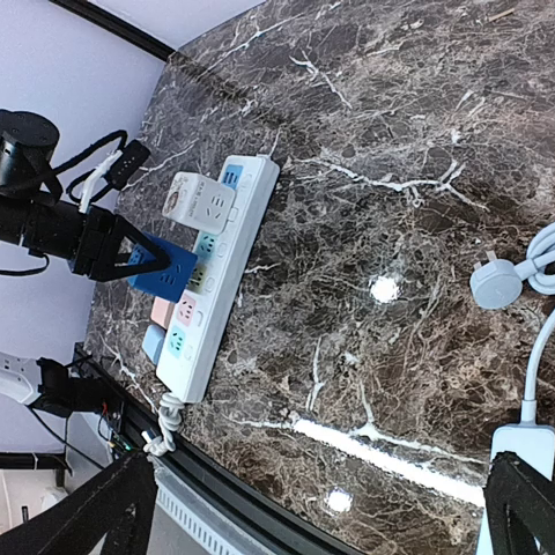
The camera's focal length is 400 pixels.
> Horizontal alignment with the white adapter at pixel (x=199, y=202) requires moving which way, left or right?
Looks like left.
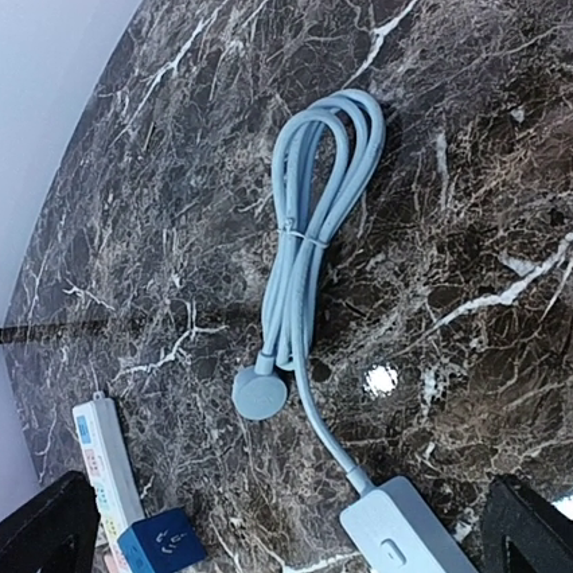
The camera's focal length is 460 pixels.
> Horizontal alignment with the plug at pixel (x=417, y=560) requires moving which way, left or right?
Looks like right.
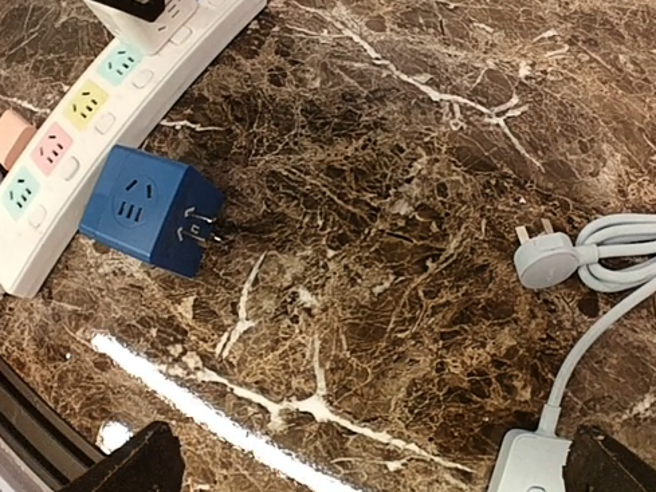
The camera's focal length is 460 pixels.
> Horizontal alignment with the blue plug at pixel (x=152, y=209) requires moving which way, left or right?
Looks like left.
